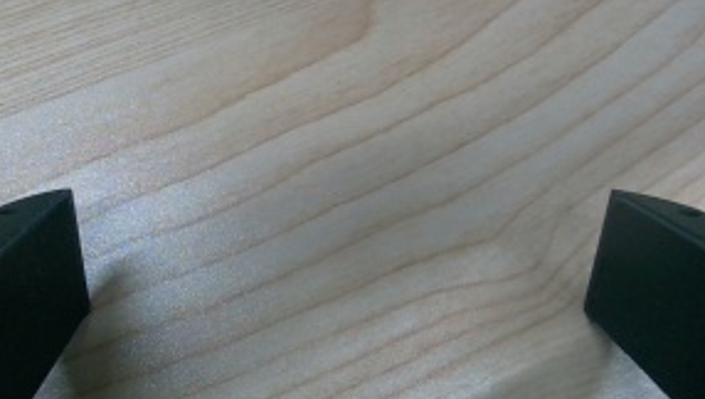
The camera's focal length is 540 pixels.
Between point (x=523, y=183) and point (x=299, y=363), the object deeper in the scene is point (x=523, y=183).
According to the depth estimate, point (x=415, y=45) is 158 mm from the camera.
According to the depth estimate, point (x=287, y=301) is 120 mm from the camera.
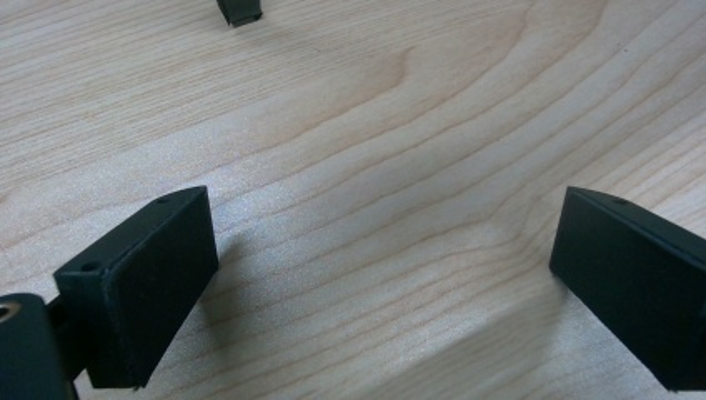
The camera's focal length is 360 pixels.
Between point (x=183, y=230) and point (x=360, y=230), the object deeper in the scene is point (x=360, y=230).
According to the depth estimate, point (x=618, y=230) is 74 mm from the camera.
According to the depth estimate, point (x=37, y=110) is 145 mm from the camera.
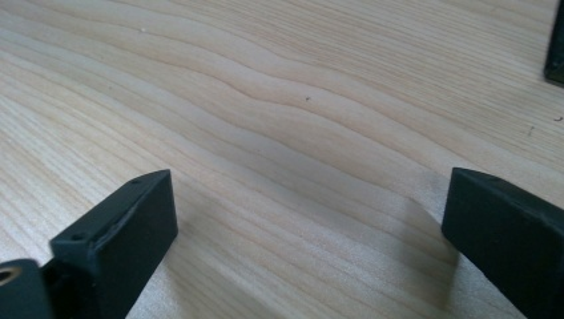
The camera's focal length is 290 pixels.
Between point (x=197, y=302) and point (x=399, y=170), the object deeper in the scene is point (x=399, y=170).
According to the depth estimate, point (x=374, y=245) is 101 mm from the camera.
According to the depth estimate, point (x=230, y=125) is 124 mm from the camera.
